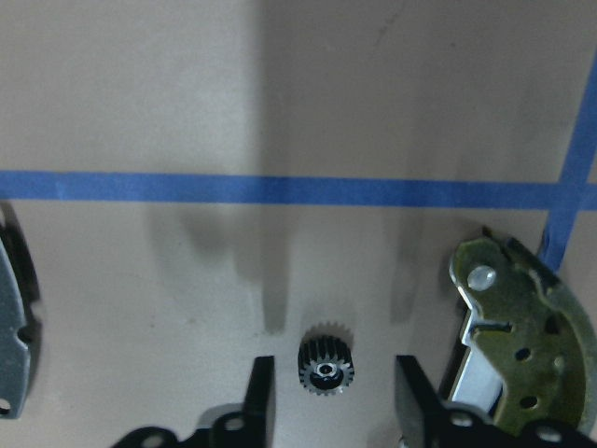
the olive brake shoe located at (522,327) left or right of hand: right
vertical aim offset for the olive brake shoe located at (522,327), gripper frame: up: 2.3 cm
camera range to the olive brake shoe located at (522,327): 15.2 cm
